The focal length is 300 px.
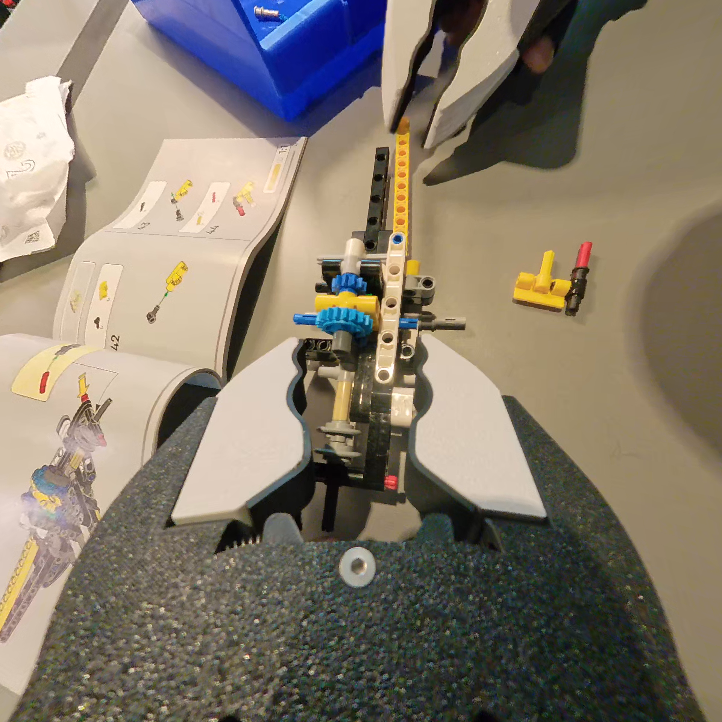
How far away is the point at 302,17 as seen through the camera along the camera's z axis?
18.5cm

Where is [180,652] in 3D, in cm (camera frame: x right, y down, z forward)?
(-2.4, 4.0, 4.1)

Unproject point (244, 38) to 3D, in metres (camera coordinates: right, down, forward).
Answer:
(-0.070, -0.194, 0.182)

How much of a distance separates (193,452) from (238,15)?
0.768 ft

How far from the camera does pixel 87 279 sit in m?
0.194

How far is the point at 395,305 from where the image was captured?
134 mm

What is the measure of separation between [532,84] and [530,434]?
251 mm

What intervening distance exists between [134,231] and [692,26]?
0.391 m

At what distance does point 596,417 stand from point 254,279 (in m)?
0.202

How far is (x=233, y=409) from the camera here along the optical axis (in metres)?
0.087

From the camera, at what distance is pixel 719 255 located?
151mm

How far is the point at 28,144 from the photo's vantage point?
9.78 inches

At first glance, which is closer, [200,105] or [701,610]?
[701,610]

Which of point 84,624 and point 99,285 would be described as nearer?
point 84,624

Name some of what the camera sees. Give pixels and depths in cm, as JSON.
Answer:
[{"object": "lego model", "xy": [363, 312], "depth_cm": 11.1}]

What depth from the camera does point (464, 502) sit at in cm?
6.3

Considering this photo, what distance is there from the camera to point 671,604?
115 millimetres

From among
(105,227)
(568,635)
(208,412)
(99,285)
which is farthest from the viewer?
(105,227)
